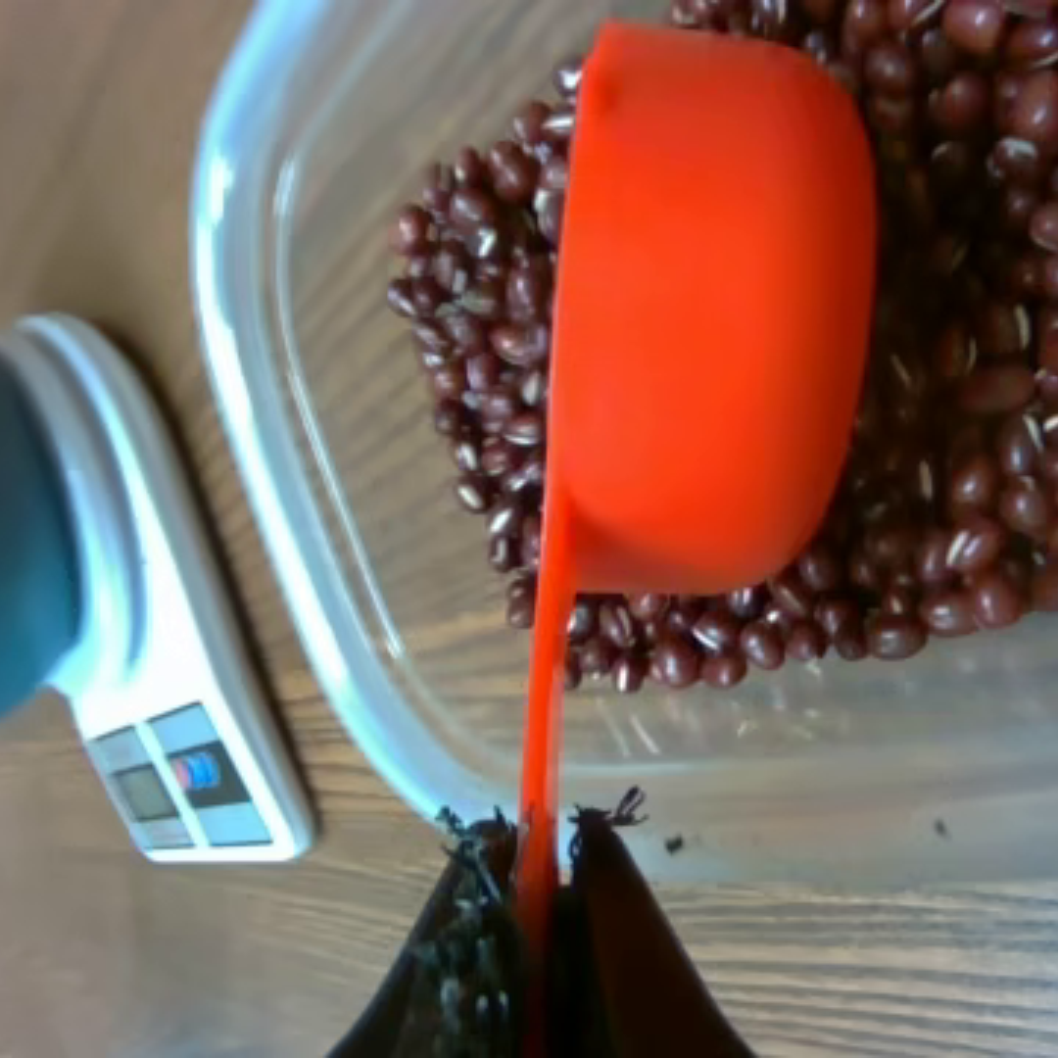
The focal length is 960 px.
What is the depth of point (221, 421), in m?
0.312
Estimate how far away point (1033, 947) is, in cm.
15.6
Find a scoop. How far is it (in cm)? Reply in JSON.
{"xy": [715, 268], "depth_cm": 9.0}
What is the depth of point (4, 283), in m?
0.431
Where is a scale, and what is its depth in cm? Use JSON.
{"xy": [174, 718], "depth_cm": 34.2}
